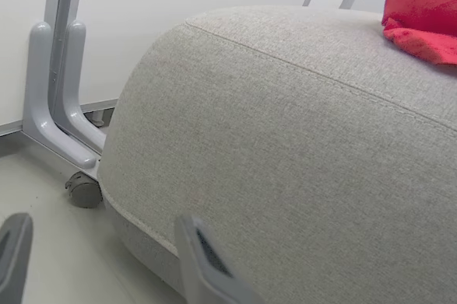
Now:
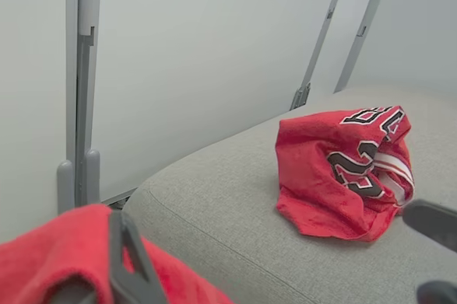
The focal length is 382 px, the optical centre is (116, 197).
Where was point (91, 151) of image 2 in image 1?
[76, 22]
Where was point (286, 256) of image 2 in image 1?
[431, 90]
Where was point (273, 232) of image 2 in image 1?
[399, 65]
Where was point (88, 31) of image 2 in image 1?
out of view
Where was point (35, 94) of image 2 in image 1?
out of view
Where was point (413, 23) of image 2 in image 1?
out of view
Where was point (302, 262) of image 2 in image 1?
out of view
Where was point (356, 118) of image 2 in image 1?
out of view
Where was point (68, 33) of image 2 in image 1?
out of view
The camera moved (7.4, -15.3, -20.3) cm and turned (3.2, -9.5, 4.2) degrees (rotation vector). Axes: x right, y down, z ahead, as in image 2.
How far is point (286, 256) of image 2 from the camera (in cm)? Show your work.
Same point in image 1: (431, 90)
Lens distortion: too large to triangulate
Depth: about 44.3 cm
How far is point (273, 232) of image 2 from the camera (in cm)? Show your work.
Same point in image 1: (399, 65)
Lens distortion: too large to triangulate
Depth: about 46.9 cm
